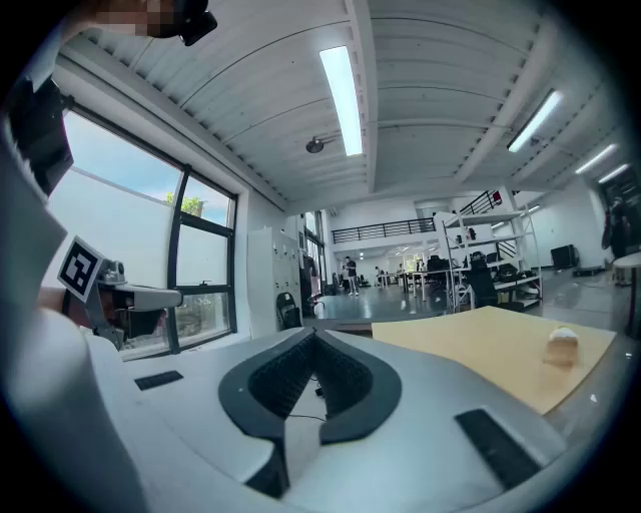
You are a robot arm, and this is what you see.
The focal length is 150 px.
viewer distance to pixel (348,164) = 7 feet.
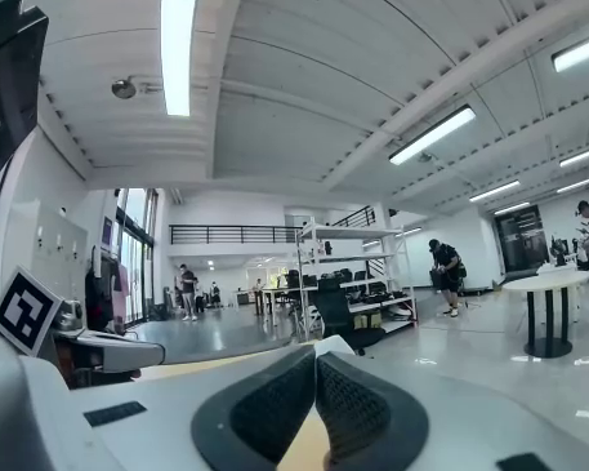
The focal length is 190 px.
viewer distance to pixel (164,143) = 7 feet.
